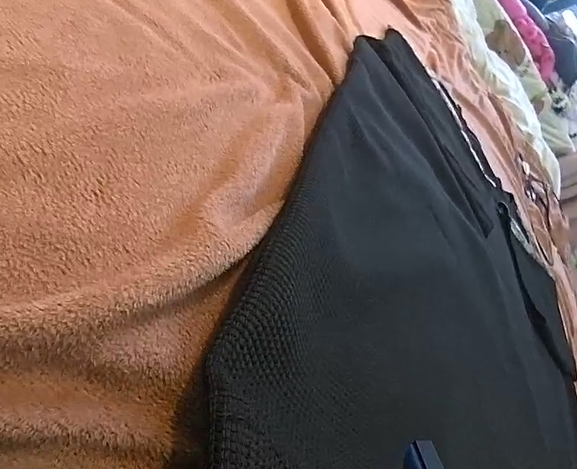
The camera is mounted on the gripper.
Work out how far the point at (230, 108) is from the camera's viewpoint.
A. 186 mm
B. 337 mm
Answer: A. 186 mm
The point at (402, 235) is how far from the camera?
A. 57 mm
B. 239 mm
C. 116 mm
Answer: B. 239 mm
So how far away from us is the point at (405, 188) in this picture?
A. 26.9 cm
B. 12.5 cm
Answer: A. 26.9 cm
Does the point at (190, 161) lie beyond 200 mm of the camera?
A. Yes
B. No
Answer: B. No
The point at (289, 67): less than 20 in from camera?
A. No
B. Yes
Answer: B. Yes
